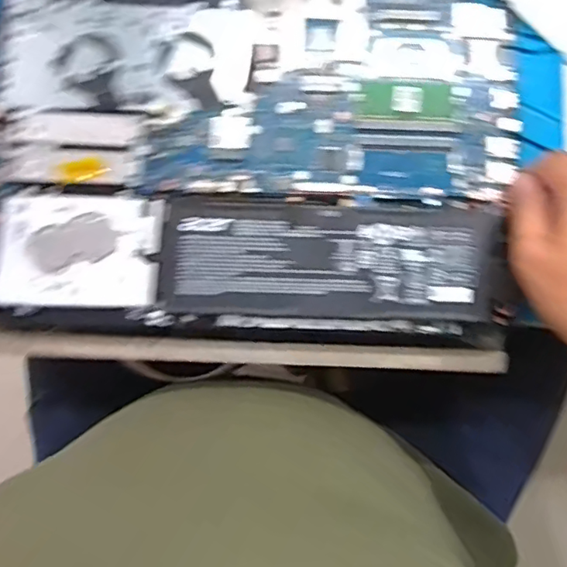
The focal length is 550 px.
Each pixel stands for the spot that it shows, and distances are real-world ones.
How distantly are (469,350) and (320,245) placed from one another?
139 millimetres

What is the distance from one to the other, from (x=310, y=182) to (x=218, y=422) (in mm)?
166

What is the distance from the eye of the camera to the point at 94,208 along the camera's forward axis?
377 mm

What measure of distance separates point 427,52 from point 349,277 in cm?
16.5

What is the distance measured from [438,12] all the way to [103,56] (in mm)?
238

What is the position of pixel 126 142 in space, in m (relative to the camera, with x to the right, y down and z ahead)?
(-0.104, -0.095, 0.373)

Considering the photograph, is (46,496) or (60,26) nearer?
(46,496)

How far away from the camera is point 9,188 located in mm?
382

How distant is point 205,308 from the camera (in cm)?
37.1

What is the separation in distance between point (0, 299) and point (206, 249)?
0.439 feet

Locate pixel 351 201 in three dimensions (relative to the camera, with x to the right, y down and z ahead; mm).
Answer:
(46, -56, 363)

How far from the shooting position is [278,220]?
365 mm

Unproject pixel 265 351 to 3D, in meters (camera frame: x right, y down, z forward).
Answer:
(-0.011, 0.046, 0.414)

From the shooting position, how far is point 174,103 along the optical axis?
0.376 meters

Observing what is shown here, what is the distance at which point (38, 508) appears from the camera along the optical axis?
0.307 m

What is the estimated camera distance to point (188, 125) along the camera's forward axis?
0.373 meters

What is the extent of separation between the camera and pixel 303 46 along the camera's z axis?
0.363 metres

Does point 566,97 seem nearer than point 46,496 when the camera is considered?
No

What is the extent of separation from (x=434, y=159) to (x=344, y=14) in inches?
4.73

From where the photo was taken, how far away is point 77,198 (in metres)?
0.379

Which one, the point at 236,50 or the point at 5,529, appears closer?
the point at 5,529
